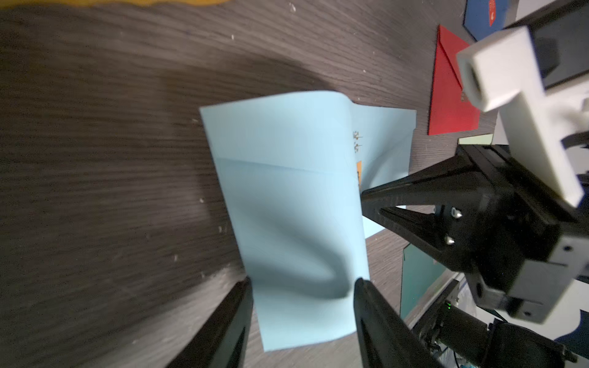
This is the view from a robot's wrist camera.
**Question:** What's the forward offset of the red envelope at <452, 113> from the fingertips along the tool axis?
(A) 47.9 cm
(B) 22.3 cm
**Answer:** (B) 22.3 cm

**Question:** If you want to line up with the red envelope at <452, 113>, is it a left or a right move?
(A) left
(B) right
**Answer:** (B) right

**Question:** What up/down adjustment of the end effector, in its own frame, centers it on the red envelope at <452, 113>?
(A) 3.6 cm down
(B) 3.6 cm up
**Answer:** (B) 3.6 cm up

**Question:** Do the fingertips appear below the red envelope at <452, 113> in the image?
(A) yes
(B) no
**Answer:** (A) yes

